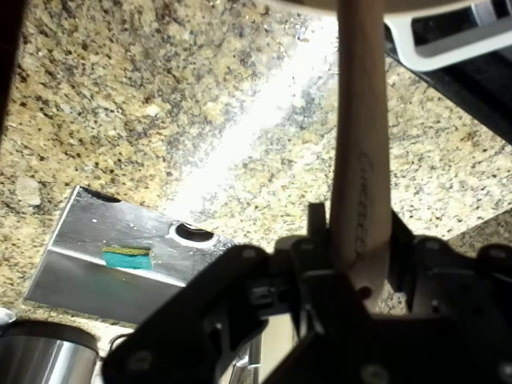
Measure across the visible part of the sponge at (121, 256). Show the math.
True size ≈ 11.9 cm
Opposite edges: (102, 255), (151, 259)
Size in pixels = √((151 - 102)² + (259 - 255)²) = 49 px
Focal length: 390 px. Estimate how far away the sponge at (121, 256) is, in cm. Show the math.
Depth = focal length × true size / size in pixels = 390 × 11.9 / 49 = 94.7 cm
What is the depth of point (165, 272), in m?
1.078
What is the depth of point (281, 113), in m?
0.427
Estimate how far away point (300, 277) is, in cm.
10.5
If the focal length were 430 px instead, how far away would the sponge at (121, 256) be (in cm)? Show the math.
Depth = focal length × true size / size in pixels = 430 × 11.9 / 49 = 104.4 cm
